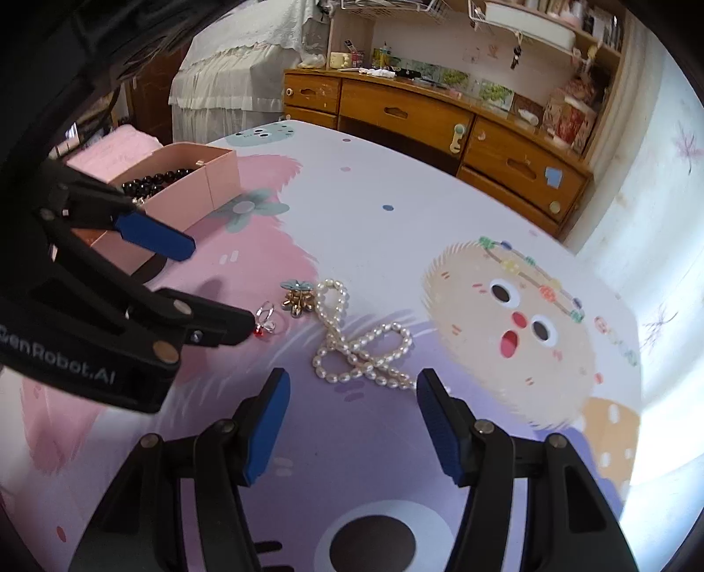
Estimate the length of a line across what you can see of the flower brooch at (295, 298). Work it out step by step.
Physical size ≈ 1.9 cm
Opposite edges: (284, 299), (313, 298)
Apparent size = √((313 − 284)² + (299 − 298)²) = 29 px
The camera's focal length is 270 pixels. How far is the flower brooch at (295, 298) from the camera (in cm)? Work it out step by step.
Depth = focal length × physical size / apparent size = 270 × 1.9 / 29 = 17.7 cm
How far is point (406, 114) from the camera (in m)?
0.67
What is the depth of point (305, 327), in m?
0.16
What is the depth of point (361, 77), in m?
0.66
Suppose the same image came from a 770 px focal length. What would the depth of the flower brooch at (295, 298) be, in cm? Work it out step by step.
Depth = focal length × physical size / apparent size = 770 × 1.9 / 29 = 50.4 cm
